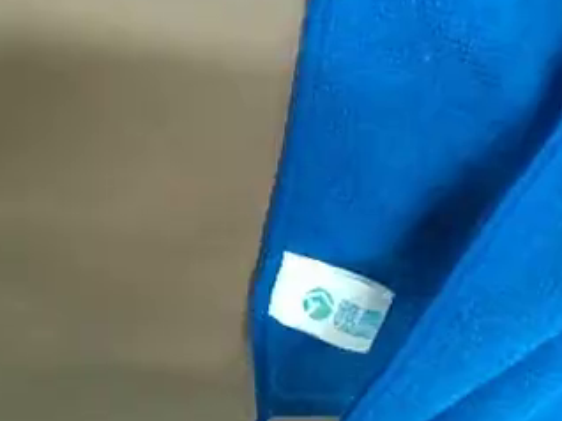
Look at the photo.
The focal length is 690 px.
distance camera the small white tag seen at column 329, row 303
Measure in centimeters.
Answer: approximately 19.8 centimeters
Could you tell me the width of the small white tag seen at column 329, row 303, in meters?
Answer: approximately 0.022 meters
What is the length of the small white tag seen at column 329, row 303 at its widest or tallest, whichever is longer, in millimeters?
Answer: approximately 34 millimeters
